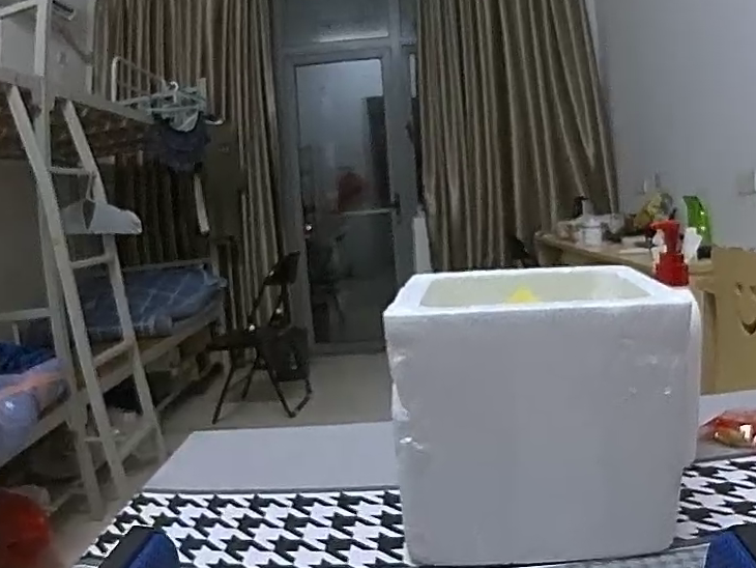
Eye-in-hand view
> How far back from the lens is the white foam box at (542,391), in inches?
13.7 in
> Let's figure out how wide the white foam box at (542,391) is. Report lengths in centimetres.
17.5 cm
